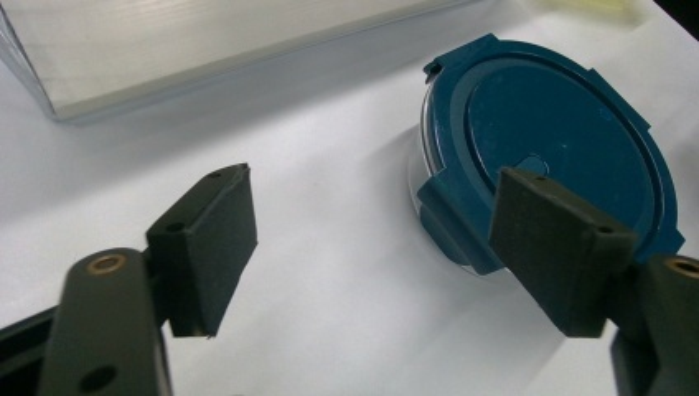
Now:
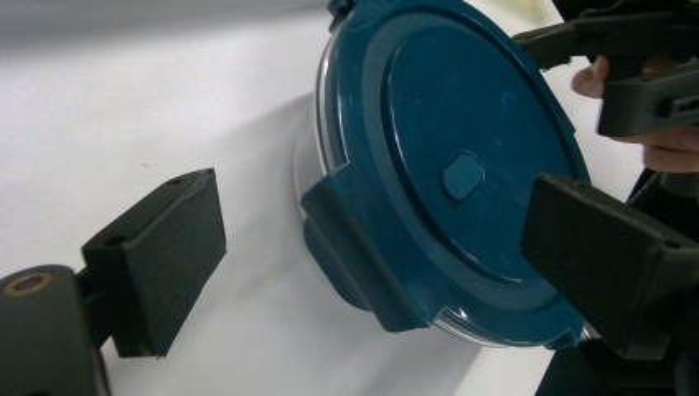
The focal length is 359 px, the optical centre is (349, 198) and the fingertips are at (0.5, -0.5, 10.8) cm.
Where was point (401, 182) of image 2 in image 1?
[481, 177]
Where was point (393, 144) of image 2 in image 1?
[474, 154]
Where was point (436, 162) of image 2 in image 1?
[506, 163]
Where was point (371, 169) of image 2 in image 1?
[460, 170]
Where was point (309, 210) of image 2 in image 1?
[422, 199]
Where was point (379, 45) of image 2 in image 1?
[461, 89]
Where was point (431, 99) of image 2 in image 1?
[504, 121]
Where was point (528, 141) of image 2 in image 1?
[595, 141]
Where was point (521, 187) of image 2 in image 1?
[588, 177]
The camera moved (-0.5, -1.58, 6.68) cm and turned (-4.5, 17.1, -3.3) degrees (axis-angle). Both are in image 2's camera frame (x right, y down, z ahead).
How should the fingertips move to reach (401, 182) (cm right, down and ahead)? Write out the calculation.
Match in image 1: (481, 177)
Lens distortion: small
Corrected for the turn = (481, 177) rotated by (4.5, -17.1, 3.3) degrees = (371, 155)
Shift in x = 371 - 401 = -30 px
Pixels from centre = 371 - 349 = 22 px
Depth = (focal length * move right - pixels from centre * move ahead) / shift = (359 * (-0.5) - 22 * 6.68) / (-30) = (-179.5 - 146.96) / (-30) = -326.46 / (-30) = 10.9 cm
Right of the camera = (x - centre x) * depth / focal length = (401 - 349) * 10.9 / 359 = 1.6 cm
Down from the camera = (y - centre y) * depth / focal length = (182 - 198) * 10.9 / 359 = -0.5 cm
From the fingertips = (right, down, depth) - fingertips = (1.6, -0.5, 10.9) - (0.5, -0.5, 10.8) = (1.1, 0.0, 0.1) cm
Between the fingers? yes
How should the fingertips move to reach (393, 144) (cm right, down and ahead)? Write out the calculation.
Match in image 1: (474, 154)
Lens distortion: small
Corrected for the turn = (474, 154) rotated by (4.5, -17.1, 3.3) degrees = (366, 132)
Shift in x = 366 - 393 = -27 px
Pixels from centre = 366 - 349 = 17 px
Depth = (focal length * move right - pixels from centre * move ahead) / shift = (359 * (-0.5) - 17 * 6.68) / (-27) = (-179.5 - 113.56) / (-27) = -293.06 / (-27) = 10.9 cm
Right of the camera = (x - centre x) * depth / focal length = (393 - 349) * 10.9 / 359 = 1.3 cm
Down from the camera = (y - centre y) * depth / focal length = (144 - 198) * 10.9 / 359 = -1.6 cm
From the fingertips = (right, down, depth) - fingertips = (1.3, -1.6, 10.9) - (0.5, -0.5, 10.8) = (0.8, -1.1, 0.1) cm
Between the fingers? maybe
